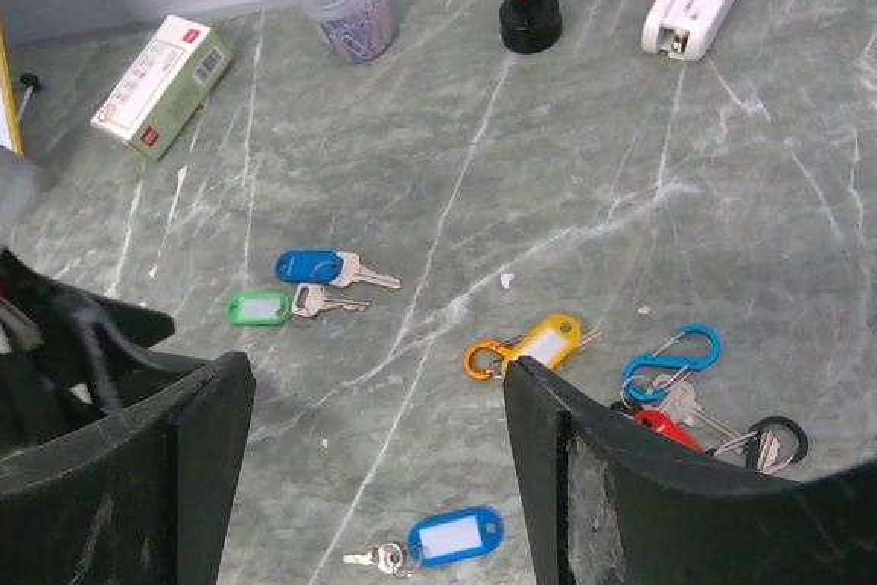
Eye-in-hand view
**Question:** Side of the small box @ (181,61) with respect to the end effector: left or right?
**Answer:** left

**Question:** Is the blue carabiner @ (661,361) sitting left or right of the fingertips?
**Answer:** right

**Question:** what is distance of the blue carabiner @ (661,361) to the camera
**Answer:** ~11.8 inches

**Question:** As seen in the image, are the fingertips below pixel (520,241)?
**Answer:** yes

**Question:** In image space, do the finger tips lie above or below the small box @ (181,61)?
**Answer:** below

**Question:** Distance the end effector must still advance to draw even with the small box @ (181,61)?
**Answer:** ~13.8 inches

